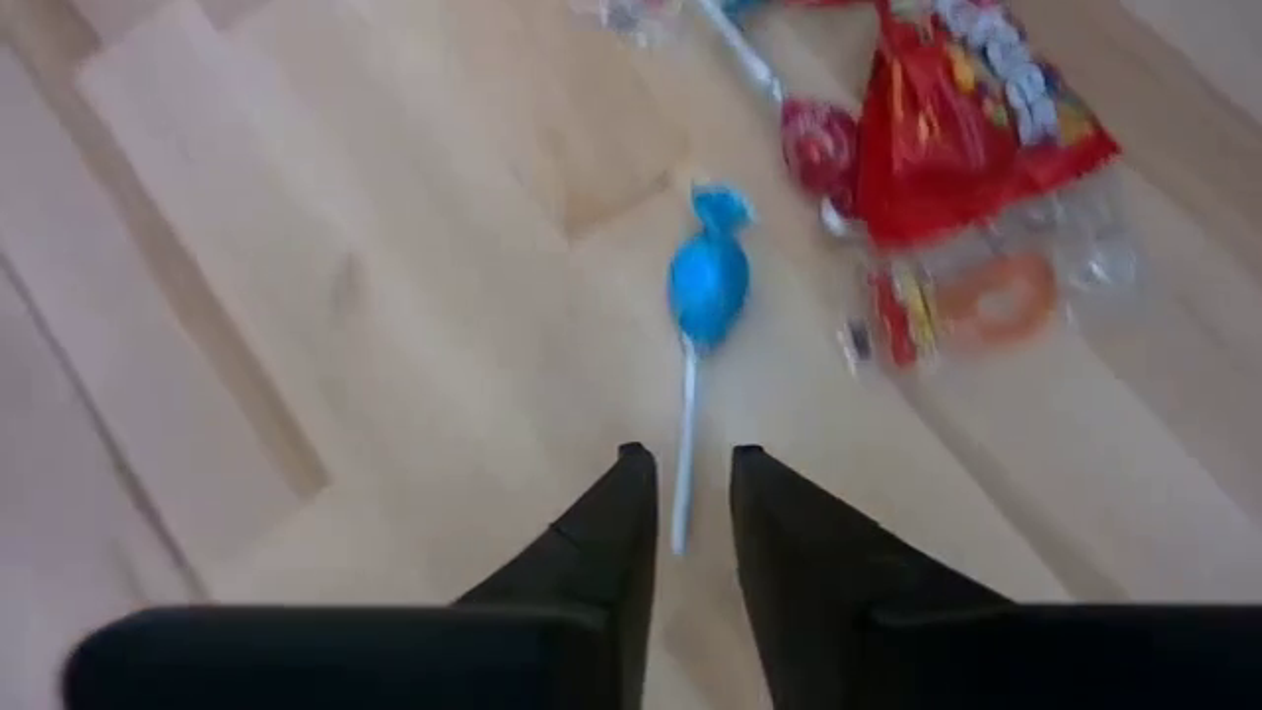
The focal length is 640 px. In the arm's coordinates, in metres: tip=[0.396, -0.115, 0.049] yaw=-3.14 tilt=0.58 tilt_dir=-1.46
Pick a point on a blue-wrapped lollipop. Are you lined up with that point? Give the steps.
Blue-wrapped lollipop: pixel (708, 294)
Spot straight below the gripper: (692, 483)
Error right in the picture ≈ 0.004 m
Error up in the picture ≈ 0.046 m
Picture right, in the arm's axes = (cos(yaw), sin(yaw)) = (cos(-3.14), sin(-3.14)) = (-1.000, -0.002)
Picture up, in the arm's axes = (-sin(yaw), cos(yaw)) = (0.002, -1.000)
Move = error right × picture right + error up × picture up = 0.004 × (-1.000, -0.002) + 0.046 × (0.002, -1.000) = (-0.004, -0.046) m
Goal = tip + move = (0.396, -0.115) + (-0.004, -0.046) = (0.392, -0.161) m
Distance to move = √((-0.004)² + (-0.046)²) = 0.046 m
Lined up (within 0.02 m)? 0.046 ≥ 0.02, so no
